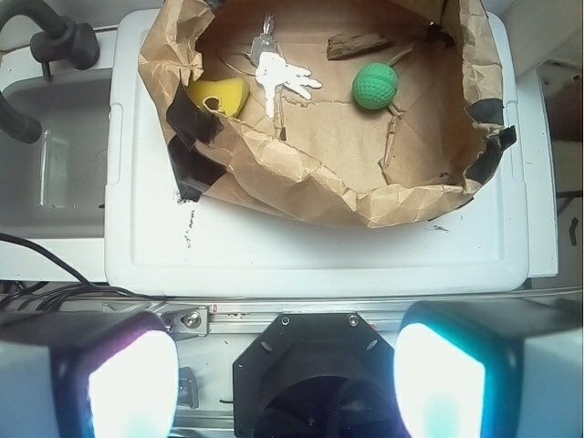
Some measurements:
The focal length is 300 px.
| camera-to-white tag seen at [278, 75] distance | 11.6 in |
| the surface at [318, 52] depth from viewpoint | 11.7 in |
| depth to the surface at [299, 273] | 11.4 in |
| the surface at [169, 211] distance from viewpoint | 11.7 in |
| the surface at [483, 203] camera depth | 11.5 in |
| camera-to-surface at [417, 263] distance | 11.3 in |
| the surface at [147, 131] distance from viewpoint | 12.0 in |
